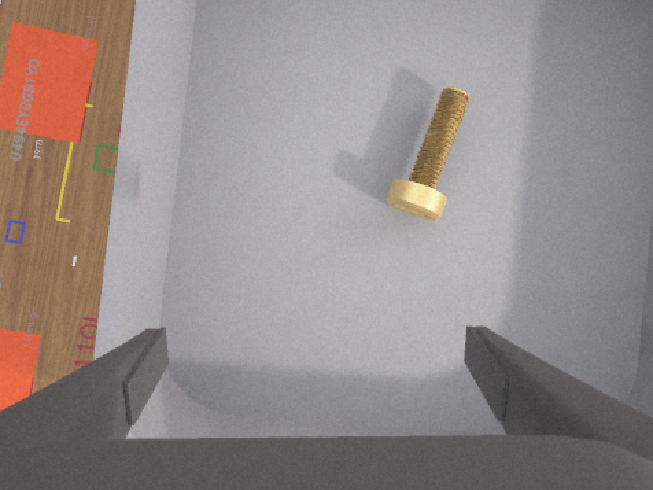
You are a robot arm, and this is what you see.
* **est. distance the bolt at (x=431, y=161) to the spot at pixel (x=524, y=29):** 4.2 inches
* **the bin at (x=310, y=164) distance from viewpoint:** 10.9 inches
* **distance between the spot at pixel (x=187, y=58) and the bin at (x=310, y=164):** 3.3 inches
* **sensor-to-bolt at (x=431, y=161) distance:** 10.3 inches
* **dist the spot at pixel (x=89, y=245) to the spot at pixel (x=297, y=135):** 4.9 inches
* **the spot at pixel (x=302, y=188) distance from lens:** 10.9 inches
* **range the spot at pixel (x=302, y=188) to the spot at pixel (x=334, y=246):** 1.4 inches
